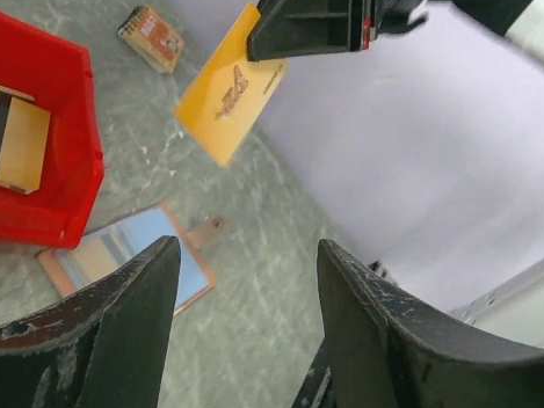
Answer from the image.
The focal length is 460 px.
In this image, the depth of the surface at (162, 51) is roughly six hundred twenty-seven millimetres.
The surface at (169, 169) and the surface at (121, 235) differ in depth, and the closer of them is the surface at (121, 235).
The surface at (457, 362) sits fifty-six millimetres from the camera.
